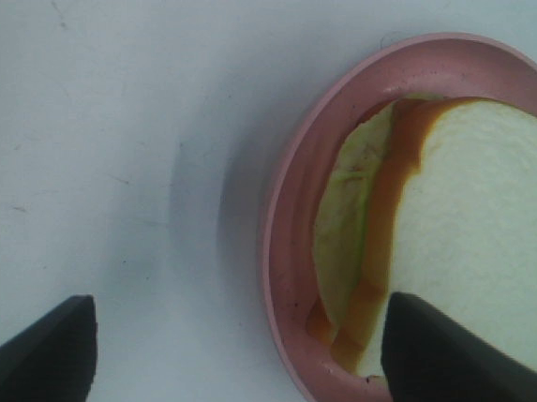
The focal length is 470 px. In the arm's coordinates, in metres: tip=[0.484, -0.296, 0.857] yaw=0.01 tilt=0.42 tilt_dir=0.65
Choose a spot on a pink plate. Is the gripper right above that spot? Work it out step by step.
Pink plate: pixel (291, 281)
Going straight down, the gripper lands at: (159, 249)
Error right in the image ≈ 0.064 m
Error up in the image ≈ -0.018 m
Image right, in the arm's axes = (cos(yaw), sin(yaw)) = (cos(0.01), sin(0.01)) = (1.000, 0.010)
Image up, in the arm's axes = (-sin(yaw), cos(yaw)) = (-0.010, 1.000)
Move = error right · image right + error up · image up = 0.064 · (1.000, 0.010) + (-0.018) · (-0.010, 1.000) = (0.064, -0.017) m
Target = tip + move = (0.484, -0.296) + (0.064, -0.017) = (0.548, -0.313) m
Length of the move = √(0.064² + (-0.017)²) = 0.066 m
Lined up (within 0.02 m)? 0.066 ≥ 0.02, so no
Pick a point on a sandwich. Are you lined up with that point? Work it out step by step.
Sandwich: pixel (439, 234)
Going straight down, the gripper lands at: (159, 249)
Error right in the image ≈ 0.114 m
Error up in the image ≈ 0.010 m
Image right, in the arm's axes = (cos(yaw), sin(yaw)) = (cos(0.01), sin(0.01)) = (1.000, 0.010)
Image up, in the arm's axes = (-sin(yaw), cos(yaw)) = (-0.010, 1.000)
Move = error right · image right + error up · image up = 0.114 · (1.000, 0.010) + 0.010 · (-0.010, 1.000) = (0.114, 0.011) m
Target = tip + move = (0.484, -0.296) + (0.114, 0.011) = (0.598, -0.285) m
Length of the move = √(0.114² + 0.011²) = 0.115 m
Lined up (within 0.02 m)? 0.115 ≥ 0.02, so no
